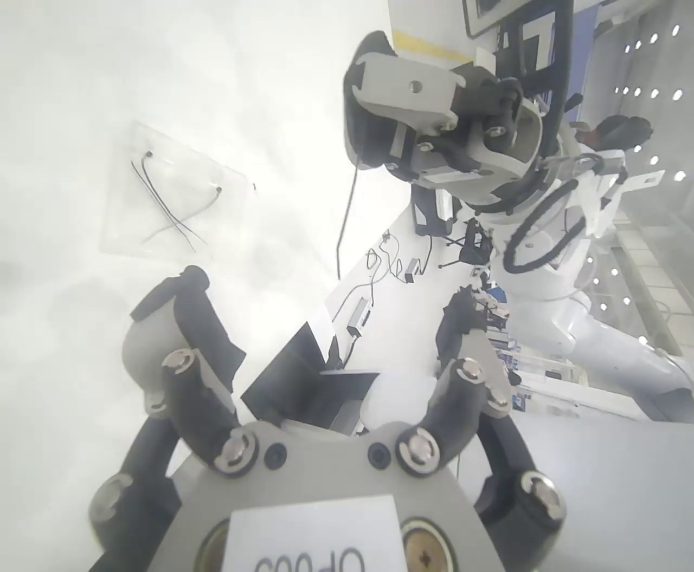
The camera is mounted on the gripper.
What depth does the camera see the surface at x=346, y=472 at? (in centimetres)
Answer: Its depth is about 5.7 centimetres.
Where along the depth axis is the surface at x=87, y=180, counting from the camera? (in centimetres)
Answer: Around 18.5 centimetres.
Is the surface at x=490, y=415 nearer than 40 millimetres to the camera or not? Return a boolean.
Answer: False
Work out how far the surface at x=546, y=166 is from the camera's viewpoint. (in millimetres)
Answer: It's roughly 165 millimetres from the lens.
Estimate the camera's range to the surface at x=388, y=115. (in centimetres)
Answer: It's roughly 12.0 centimetres from the lens.
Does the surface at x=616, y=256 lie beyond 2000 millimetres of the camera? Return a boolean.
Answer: True
